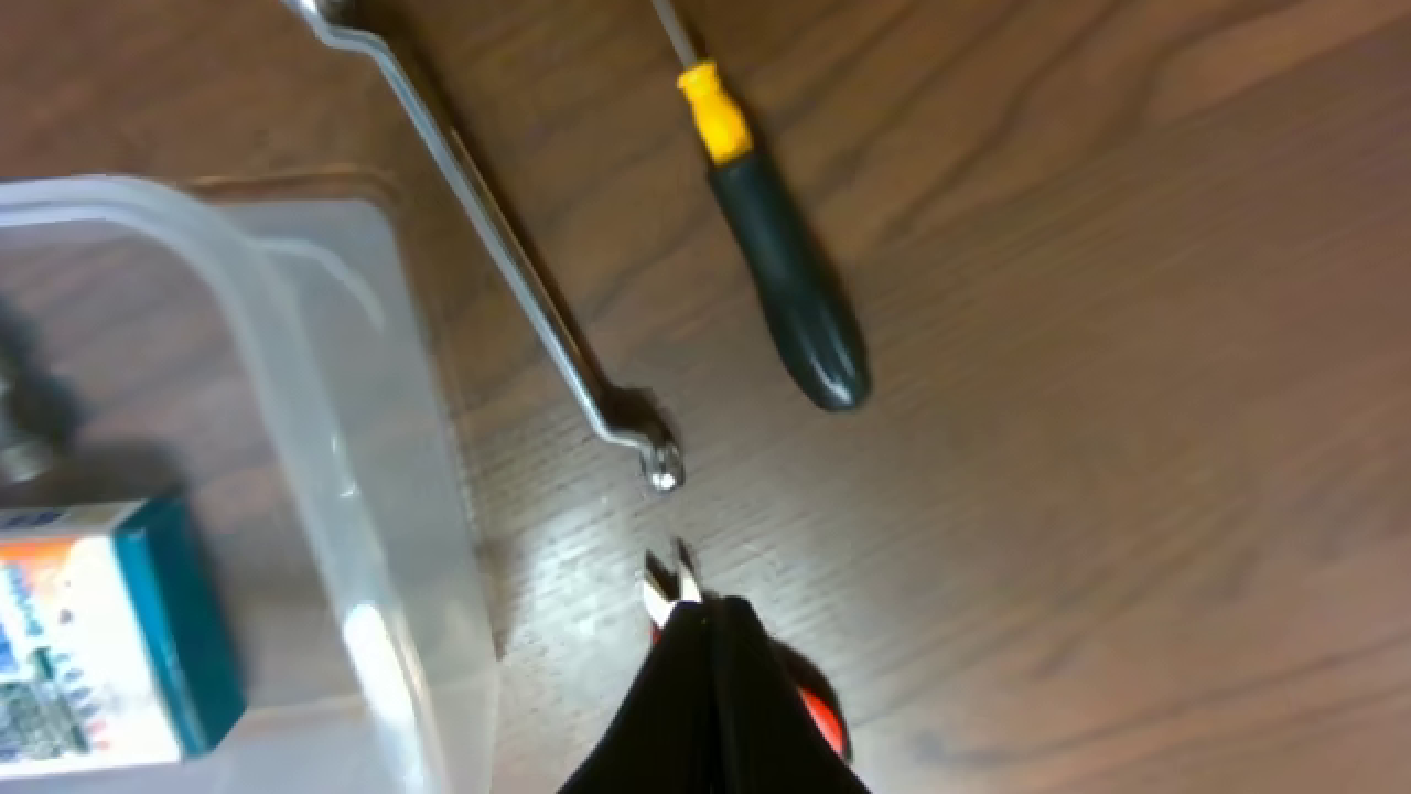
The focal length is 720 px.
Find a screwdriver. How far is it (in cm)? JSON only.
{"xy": [810, 318], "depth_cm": 19.0}
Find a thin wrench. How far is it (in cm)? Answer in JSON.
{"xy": [393, 65], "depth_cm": 17.4}
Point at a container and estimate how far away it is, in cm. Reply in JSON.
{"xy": [217, 327], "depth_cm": 19.4}
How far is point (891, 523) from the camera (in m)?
0.236
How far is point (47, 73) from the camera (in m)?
0.170
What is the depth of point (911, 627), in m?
0.252
